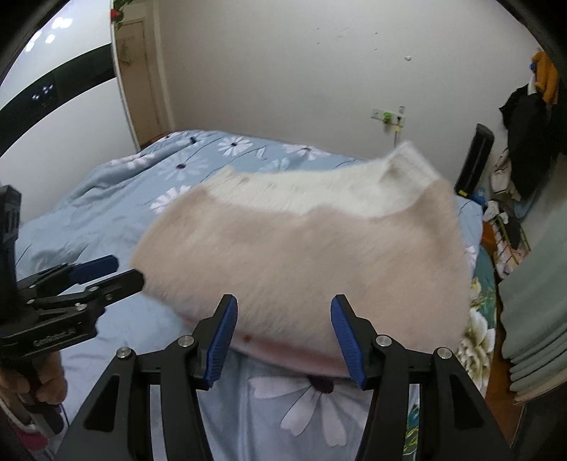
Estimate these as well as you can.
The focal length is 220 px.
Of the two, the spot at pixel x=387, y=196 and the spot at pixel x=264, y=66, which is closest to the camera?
The spot at pixel x=387, y=196.
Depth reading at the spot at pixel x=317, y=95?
Roughly 136.6 cm.
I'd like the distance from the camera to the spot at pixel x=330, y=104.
Roughly 136.8 cm.
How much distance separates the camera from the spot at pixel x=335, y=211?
Roughly 19.1 cm.
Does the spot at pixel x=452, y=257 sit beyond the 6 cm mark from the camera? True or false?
True.
